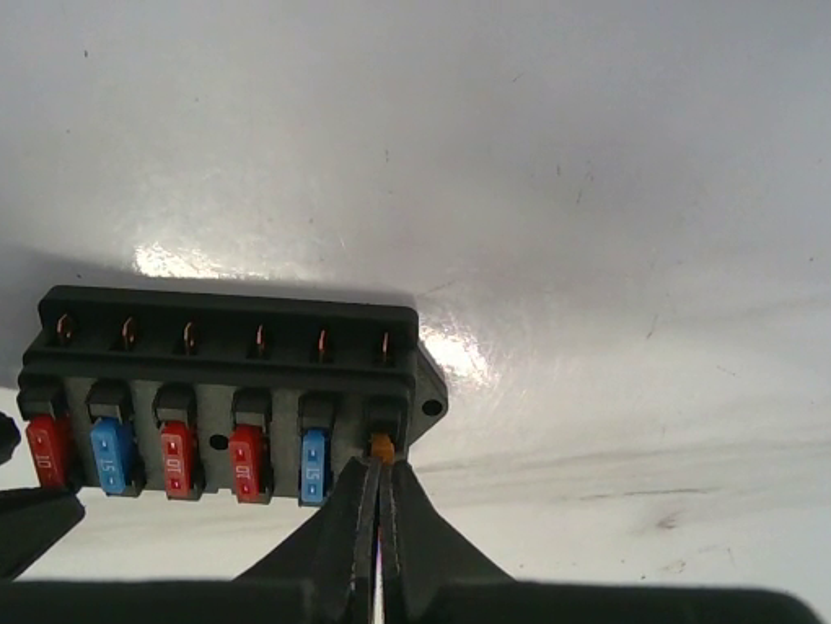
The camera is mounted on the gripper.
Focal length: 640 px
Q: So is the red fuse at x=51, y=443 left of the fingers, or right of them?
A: left
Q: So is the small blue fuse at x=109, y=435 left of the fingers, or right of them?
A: left
